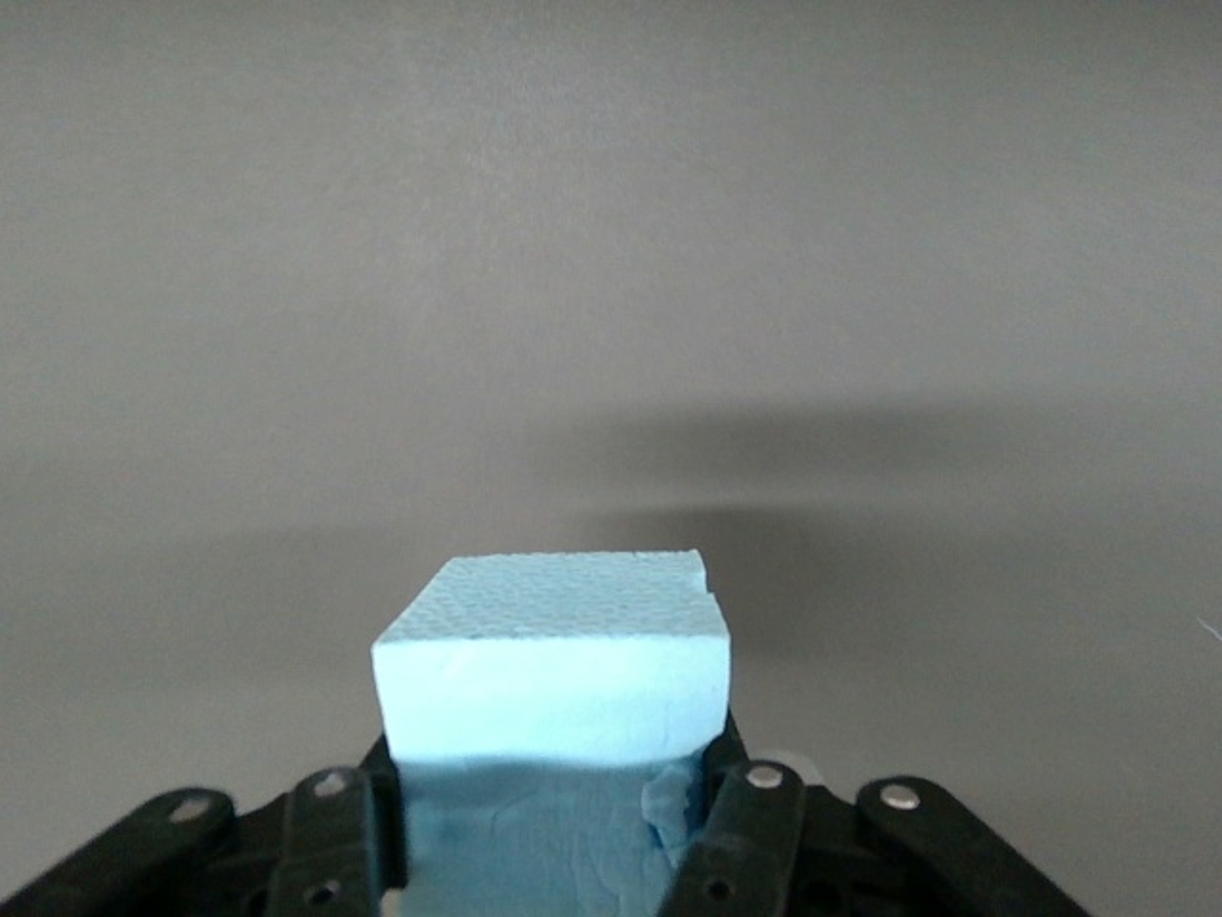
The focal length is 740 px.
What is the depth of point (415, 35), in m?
0.284
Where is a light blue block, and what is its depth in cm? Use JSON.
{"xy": [554, 686], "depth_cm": 11.5}
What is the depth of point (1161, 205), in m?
0.292
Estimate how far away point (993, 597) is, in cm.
32.8
